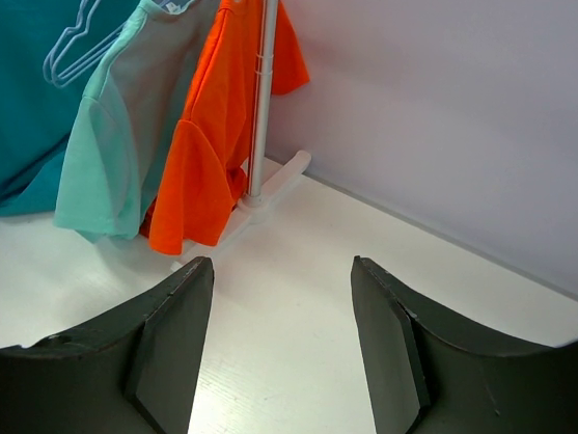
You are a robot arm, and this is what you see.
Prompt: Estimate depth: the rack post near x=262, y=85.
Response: 52.9 cm.

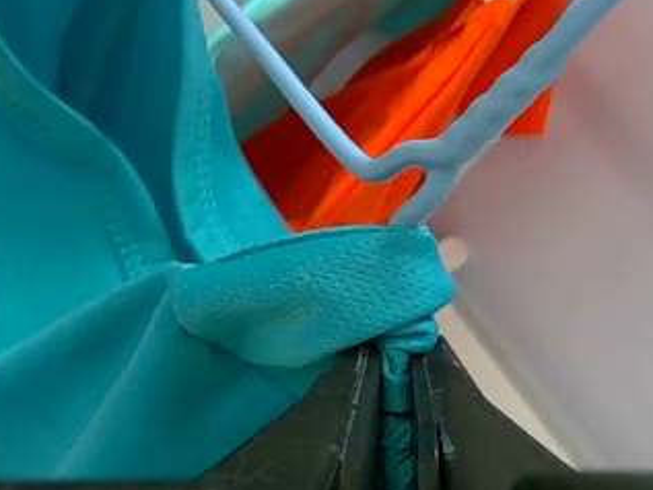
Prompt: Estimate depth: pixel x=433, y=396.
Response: 11.0 cm.

